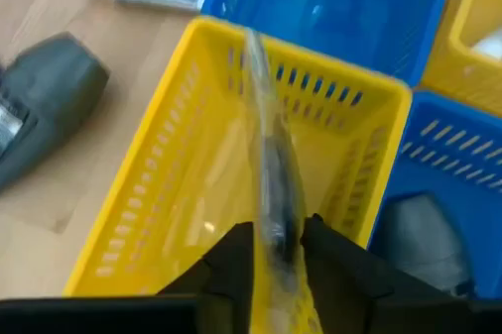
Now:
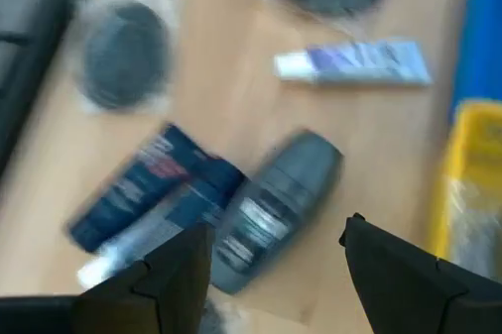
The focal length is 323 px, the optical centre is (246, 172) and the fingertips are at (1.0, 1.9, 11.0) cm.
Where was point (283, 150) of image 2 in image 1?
[32, 52]
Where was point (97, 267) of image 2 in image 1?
out of view
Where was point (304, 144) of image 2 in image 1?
[59, 50]
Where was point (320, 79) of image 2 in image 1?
out of view
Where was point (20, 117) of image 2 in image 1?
out of view
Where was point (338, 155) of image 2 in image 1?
[100, 67]
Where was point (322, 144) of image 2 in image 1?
[81, 53]
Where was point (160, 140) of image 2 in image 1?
out of view
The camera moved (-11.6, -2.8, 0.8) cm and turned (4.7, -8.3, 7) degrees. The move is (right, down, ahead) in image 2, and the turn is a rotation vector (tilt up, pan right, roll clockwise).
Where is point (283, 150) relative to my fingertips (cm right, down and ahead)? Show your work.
Same point in image 1: (32, 52)
Lens distortion: small
Without the rotation = (32, 52) rotated by (-4.7, 8.3, -7) degrees = (88, 111)
Disparity in x = 88 - 283 = -195 px
Pixels from centre = 88 - 246 = -158 px
Depth = (focal length × move right - pixels from centre × move ahead) / disparity = (323 × (-11.6) - (-158) × 0.8) / (-195) = (-3746.8 - (-126.4)) / (-195) = -3620.4 / (-195) = 18.6 cm
Right of the camera = (x - centre x) × depth / focal length = (283 - 246) × 18.6 / 323 = 2.1 cm
Down from the camera = (y - centre y) × depth / focal length = (150 - 172) × 18.6 / 323 = -1.3 cm
Offset = (right, down, depth) - fingertips = (2.1, -1.3, 18.6) - (1.0, 1.9, 11.0) = (1.1, -3.2, 7.6) cm
Between the fingers? no
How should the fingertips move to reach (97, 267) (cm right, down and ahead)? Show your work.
Same point in image 1: out of view, so can't triangulate
Depth by eye ≈ 20.6 cm
Right of the camera = (x - centre x) × depth / focal length = (97 - 246) × 20.6 / 323 = -9.5 cm
Down from the camera = (y - centre y) × depth / focal length = (267 - 172) × 20.6 / 323 = 6.1 cm
Offset = (right, down, depth) - fingertips = (-9.5, 6.1, 20.6) - (1.0, 1.9, 11.0) = (-10.5, 4.2, 9.6) cm
Between the fingers? no
